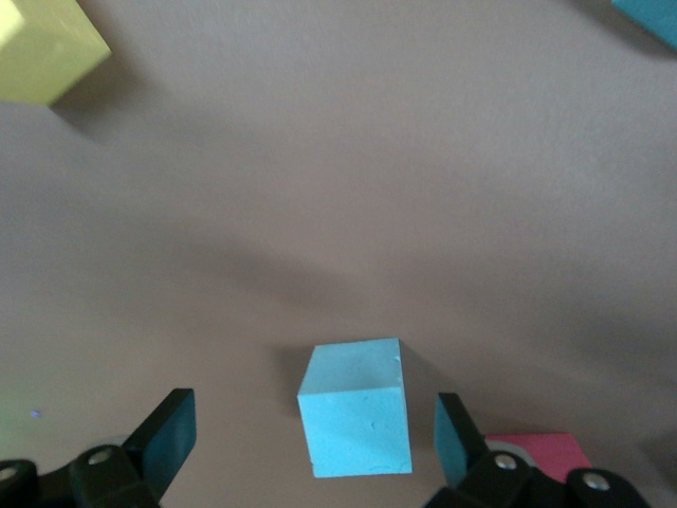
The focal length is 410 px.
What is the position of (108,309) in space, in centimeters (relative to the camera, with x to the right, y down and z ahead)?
(-17.1, 3.7, 29.8)

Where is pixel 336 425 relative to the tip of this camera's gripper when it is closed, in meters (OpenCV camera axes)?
(0.008, 0.033, 0.069)

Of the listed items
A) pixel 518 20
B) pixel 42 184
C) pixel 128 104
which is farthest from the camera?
pixel 42 184

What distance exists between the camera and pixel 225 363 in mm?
301

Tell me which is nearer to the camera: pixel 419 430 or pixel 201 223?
pixel 201 223

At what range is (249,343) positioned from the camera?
11.58 inches

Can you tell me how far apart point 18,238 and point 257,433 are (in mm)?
224

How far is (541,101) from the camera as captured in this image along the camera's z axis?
23.3 centimetres

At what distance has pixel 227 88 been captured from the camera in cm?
24.8

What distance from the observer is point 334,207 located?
26.2 centimetres

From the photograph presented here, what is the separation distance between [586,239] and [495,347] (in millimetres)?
90

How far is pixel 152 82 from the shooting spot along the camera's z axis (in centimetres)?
25.1

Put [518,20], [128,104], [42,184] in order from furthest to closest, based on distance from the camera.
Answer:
1. [42,184]
2. [128,104]
3. [518,20]

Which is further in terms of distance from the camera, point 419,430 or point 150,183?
point 419,430

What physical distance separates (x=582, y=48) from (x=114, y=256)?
1.048ft

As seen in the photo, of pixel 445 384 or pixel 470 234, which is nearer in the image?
pixel 470 234

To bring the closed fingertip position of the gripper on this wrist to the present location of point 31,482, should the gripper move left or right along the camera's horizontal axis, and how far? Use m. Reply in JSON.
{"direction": "left", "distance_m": 0.064}

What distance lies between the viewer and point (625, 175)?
0.784 feet

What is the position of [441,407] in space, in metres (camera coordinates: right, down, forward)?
(0.035, 0.052, 0.142)

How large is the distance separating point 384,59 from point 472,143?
0.071 metres

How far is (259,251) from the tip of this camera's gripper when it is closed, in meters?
0.136

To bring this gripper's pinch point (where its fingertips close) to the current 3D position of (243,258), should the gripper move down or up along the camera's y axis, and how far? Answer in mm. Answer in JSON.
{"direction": "up", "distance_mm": 62}

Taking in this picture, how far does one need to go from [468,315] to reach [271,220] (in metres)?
0.144

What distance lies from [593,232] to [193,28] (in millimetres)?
271

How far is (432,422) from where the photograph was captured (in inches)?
11.69

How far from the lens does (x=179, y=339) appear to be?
0.299m

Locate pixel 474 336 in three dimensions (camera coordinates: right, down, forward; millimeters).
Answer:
(89, 52, 276)
